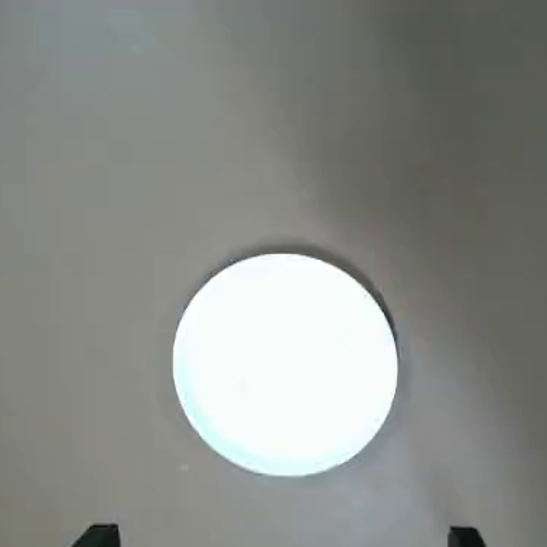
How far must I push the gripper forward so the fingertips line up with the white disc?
12.5 in

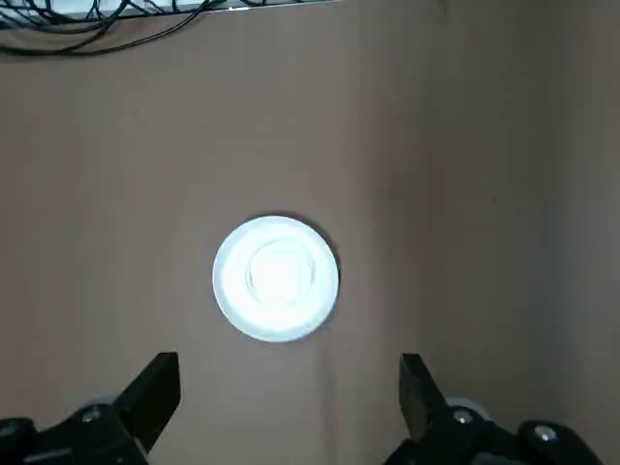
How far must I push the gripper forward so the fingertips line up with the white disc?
16.0 in

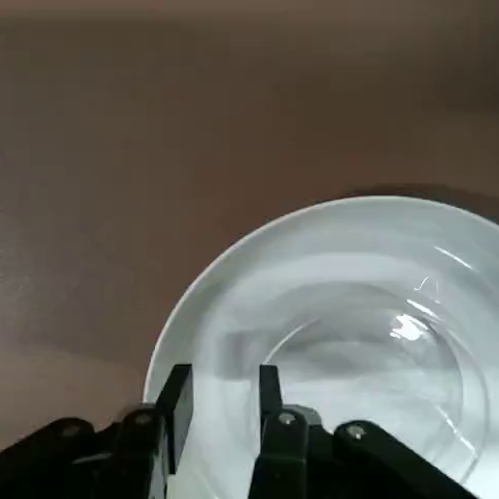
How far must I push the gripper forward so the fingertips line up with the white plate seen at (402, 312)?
0.6 in

